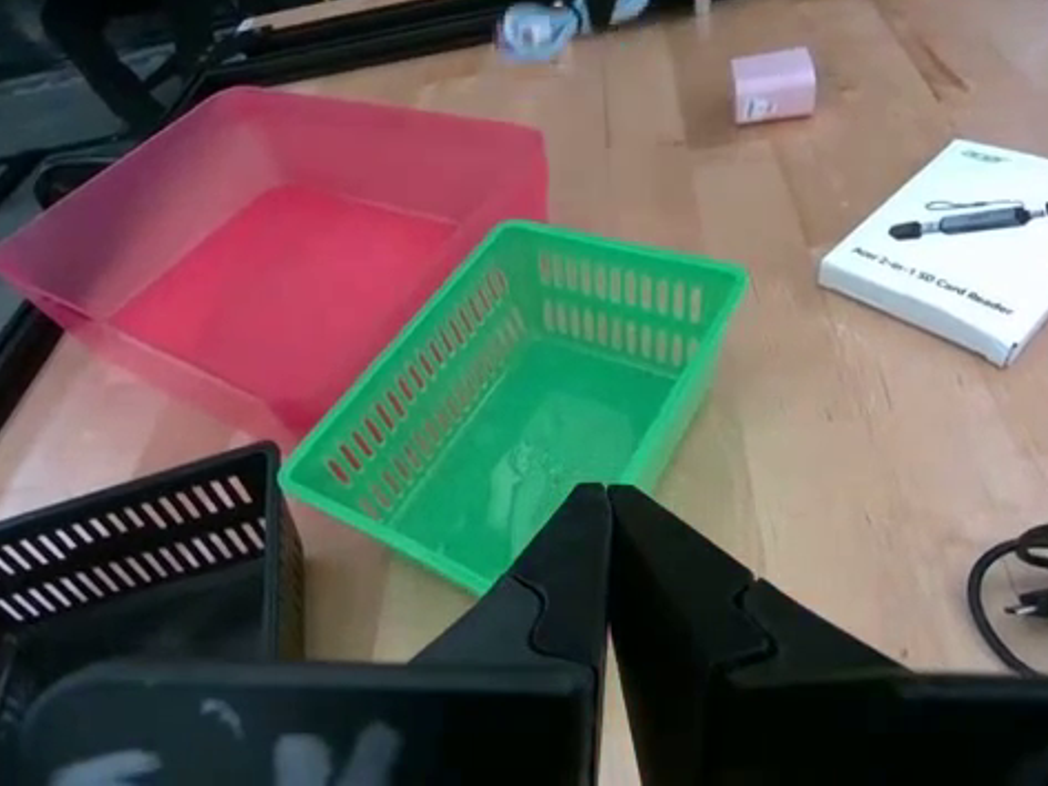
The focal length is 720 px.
Of the pink cube at (772, 76) and the basket at (530, 395), the more distant from the viewpoint is the pink cube.
Side to side, the width of the pink cube at (772, 76) is about 4.2cm.
